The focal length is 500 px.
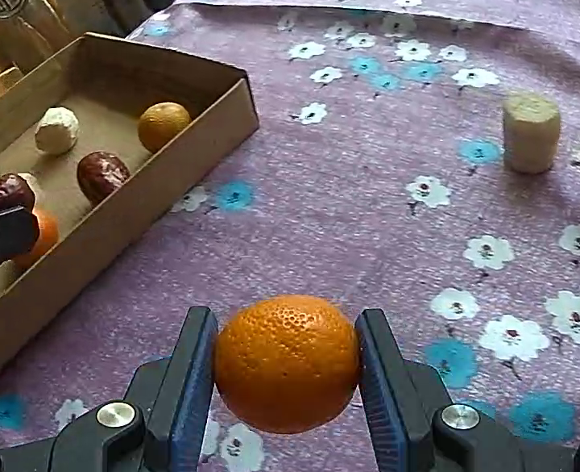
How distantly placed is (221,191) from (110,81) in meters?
0.18

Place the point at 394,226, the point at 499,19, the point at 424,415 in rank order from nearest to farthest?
1. the point at 424,415
2. the point at 394,226
3. the point at 499,19

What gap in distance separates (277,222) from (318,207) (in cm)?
2.1

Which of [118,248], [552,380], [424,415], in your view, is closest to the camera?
[424,415]

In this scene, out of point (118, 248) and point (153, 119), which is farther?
point (153, 119)

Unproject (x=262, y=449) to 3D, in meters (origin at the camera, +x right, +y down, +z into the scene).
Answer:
(-0.010, 0.079, 0.171)

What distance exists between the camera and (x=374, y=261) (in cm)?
21.1

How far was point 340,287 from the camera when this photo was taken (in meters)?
0.21

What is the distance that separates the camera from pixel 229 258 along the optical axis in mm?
235

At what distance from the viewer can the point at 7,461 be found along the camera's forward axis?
6.7 cm

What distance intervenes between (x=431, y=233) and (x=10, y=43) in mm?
830

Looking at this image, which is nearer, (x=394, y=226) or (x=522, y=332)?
(x=522, y=332)

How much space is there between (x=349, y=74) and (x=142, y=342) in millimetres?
207

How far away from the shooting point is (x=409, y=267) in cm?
20.5

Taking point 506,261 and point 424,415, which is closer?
point 424,415

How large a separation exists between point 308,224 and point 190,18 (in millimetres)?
287

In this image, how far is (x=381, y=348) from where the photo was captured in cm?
10.1

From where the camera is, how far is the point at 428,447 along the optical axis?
0.07 m

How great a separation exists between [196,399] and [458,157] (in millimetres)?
190

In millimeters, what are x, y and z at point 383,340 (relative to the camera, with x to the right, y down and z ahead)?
(20, 23, 103)

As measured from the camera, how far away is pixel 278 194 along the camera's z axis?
9.98 inches

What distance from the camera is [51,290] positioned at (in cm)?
22.2

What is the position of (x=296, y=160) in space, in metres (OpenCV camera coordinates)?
(0.004, -0.041, 0.267)
